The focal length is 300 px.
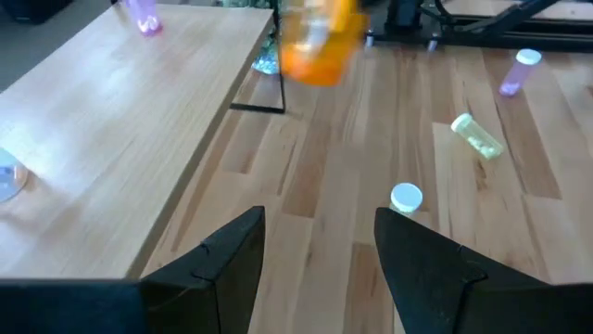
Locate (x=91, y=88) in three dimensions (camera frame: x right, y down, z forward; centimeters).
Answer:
(-17.7, -6.9, 25.4)

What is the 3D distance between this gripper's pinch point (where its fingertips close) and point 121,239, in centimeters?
12.5

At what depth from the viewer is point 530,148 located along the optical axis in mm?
374

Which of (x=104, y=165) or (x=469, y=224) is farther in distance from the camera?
(x=469, y=224)

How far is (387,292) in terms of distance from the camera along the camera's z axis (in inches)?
11.04

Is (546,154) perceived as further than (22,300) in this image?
Yes

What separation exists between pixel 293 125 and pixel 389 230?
1.119 ft

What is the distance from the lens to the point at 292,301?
11.03 inches

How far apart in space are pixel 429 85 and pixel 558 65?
216 mm

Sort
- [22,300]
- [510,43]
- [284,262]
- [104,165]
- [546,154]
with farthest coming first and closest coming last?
[510,43], [546,154], [284,262], [104,165], [22,300]

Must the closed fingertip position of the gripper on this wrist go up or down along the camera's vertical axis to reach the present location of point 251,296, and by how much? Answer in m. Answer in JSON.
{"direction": "down", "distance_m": 0.017}

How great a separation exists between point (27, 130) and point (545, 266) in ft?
1.522

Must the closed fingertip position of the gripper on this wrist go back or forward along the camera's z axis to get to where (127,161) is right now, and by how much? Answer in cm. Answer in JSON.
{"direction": "forward", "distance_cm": 9.2}

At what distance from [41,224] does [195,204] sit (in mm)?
179

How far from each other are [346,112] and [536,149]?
0.244 m

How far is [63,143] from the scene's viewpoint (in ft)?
0.705

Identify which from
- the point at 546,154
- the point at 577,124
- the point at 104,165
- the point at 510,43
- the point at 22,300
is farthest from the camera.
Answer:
the point at 510,43

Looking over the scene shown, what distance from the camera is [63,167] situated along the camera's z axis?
20.1cm

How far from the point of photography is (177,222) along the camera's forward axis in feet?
1.110

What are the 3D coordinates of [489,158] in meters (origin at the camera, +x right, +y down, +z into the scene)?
(0.235, -0.014, 0.366)

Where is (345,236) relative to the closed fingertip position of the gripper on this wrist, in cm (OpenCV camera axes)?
(3.9, 5.1, 20.8)

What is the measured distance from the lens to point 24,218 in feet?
0.584

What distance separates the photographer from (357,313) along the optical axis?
271 millimetres

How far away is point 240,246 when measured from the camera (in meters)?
0.073

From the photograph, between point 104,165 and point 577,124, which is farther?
point 577,124

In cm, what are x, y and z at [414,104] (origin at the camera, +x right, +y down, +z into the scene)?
(16.9, -9.5, 43.5)

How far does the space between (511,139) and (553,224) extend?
0.121 m
